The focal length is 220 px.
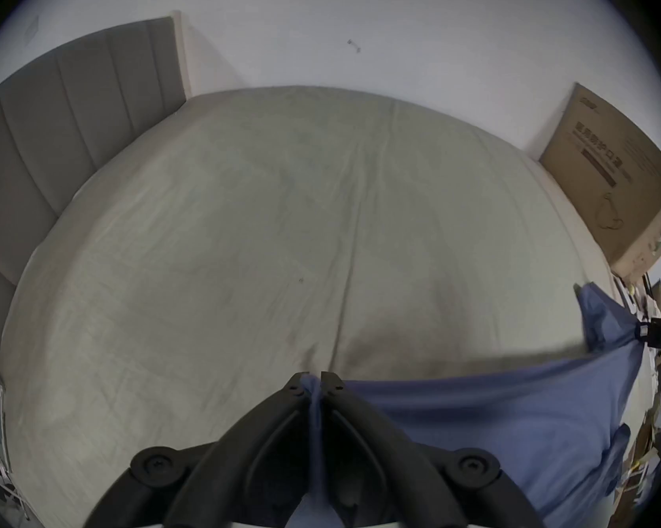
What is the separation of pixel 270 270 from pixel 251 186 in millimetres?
123

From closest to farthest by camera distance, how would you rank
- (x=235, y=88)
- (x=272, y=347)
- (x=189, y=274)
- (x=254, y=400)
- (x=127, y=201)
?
(x=254, y=400), (x=272, y=347), (x=189, y=274), (x=127, y=201), (x=235, y=88)

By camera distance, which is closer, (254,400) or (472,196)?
(254,400)

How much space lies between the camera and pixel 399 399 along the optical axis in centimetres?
12.7

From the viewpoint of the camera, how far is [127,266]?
166mm

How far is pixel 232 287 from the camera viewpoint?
0.556 feet

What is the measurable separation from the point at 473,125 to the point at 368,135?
61.7 cm

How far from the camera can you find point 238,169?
0.870ft

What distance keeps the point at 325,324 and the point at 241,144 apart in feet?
1.021

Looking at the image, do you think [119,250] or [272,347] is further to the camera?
[119,250]

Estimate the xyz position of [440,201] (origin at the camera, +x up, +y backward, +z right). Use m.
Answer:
(0.084, -0.270, 0.146)

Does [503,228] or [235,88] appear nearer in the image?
[503,228]

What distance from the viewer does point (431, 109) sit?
625 mm

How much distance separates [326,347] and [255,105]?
56.9 cm

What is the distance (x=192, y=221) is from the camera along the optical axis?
0.675 feet

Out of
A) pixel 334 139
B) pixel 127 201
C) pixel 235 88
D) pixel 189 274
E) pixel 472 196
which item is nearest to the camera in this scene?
pixel 189 274

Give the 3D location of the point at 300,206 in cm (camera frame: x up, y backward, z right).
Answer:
(6.1, -23.1, -3.1)

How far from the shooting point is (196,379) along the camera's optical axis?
12.5 cm

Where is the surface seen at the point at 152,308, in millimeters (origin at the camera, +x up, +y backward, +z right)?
(-36, -148, -150)

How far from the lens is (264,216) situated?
21.7cm

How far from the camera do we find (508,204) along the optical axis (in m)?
0.311

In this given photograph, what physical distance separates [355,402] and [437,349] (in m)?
0.114

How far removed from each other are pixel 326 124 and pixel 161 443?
50.0 centimetres
